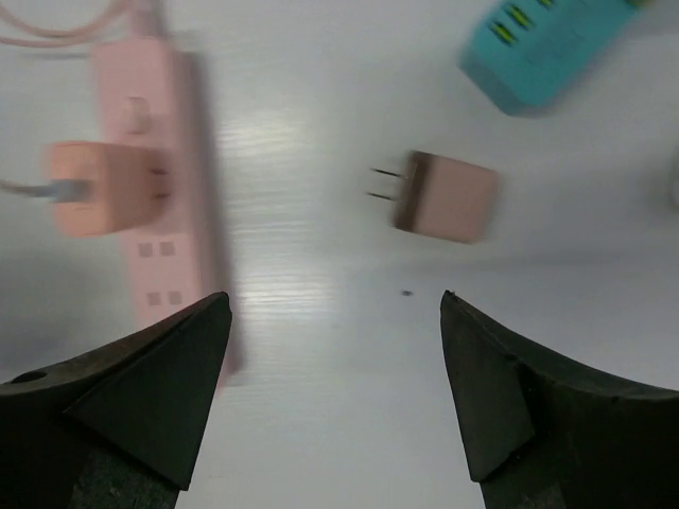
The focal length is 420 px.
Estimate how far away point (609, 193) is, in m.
0.228
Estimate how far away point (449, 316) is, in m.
0.134
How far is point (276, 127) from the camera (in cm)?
24.0
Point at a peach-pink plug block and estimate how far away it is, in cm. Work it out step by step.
Location: (101, 189)
Opposite edges: (103, 143), (112, 232)
Span in pixels = sqrt((112 - 103)^2 + (232 - 143)^2) = 89 px
Physical span: about 3.9 cm
Distance from the camera = focal length * physical span / span in pixels = 420 * 3.9 / 89 = 18.4 cm
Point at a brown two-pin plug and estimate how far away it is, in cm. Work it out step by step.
Location: (446, 198)
Opposite edges: (423, 234), (441, 156)
Span in pixels = sqrt((441 - 423)^2 + (234 - 156)^2) = 80 px
Physical span: about 4.1 cm
Distance from the camera = focal length * physical span / span in pixels = 420 * 4.1 / 80 = 21.5 cm
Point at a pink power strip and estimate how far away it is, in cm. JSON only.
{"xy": [159, 213], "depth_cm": 22.7}
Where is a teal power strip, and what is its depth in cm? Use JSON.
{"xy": [540, 42], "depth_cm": 19.1}
